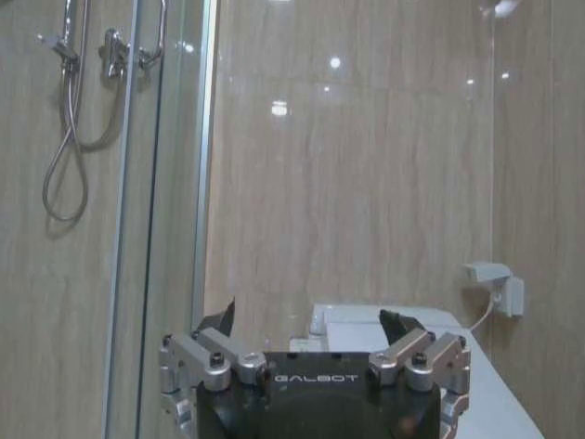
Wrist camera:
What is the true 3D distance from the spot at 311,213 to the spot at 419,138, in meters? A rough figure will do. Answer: 0.45
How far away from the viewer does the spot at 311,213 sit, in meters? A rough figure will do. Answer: 1.07
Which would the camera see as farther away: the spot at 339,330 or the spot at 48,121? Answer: spot at 48,121
